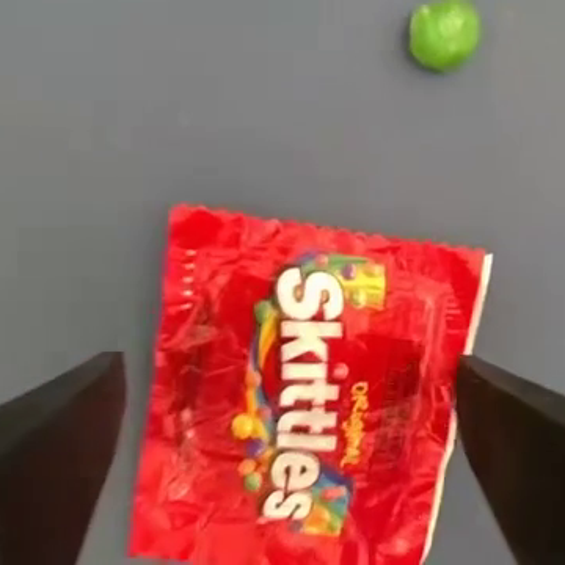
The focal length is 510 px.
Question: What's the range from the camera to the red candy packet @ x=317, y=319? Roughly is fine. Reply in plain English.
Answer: In camera coordinates, the red candy packet @ x=317, y=319 has a depth of 10 centimeters.

